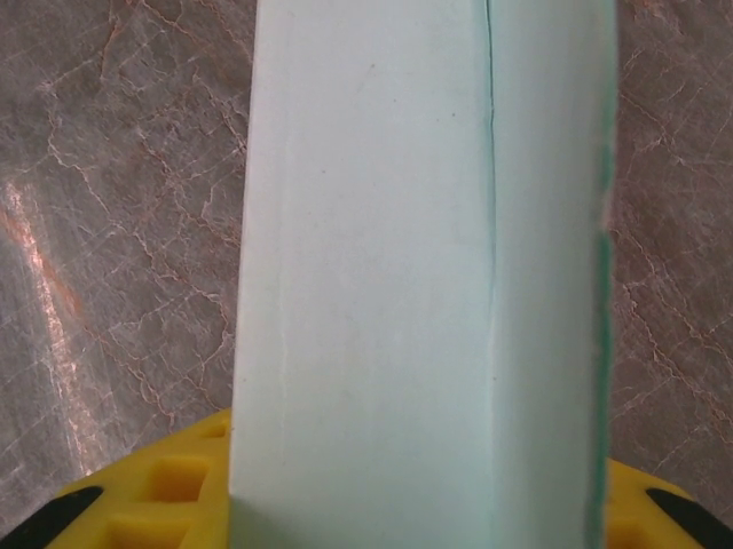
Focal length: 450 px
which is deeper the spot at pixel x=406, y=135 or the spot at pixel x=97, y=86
the spot at pixel x=97, y=86

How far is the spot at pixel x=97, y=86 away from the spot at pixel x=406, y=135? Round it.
16 cm

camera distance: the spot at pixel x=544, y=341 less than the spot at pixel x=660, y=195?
yep

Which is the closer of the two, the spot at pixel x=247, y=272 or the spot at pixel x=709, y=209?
the spot at pixel x=247, y=272

